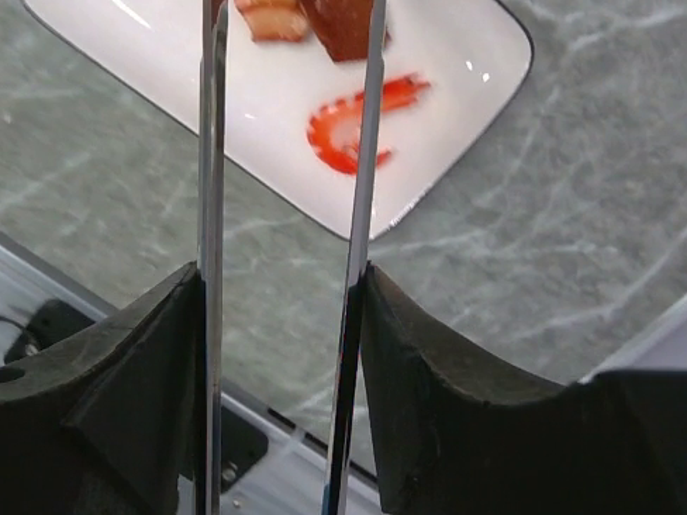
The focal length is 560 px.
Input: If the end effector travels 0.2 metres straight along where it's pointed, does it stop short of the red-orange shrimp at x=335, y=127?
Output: No.
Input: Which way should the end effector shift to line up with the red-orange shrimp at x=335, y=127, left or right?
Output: Right.
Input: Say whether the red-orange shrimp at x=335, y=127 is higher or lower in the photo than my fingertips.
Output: Higher.
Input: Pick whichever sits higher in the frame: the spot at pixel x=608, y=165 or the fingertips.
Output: The spot at pixel x=608, y=165.
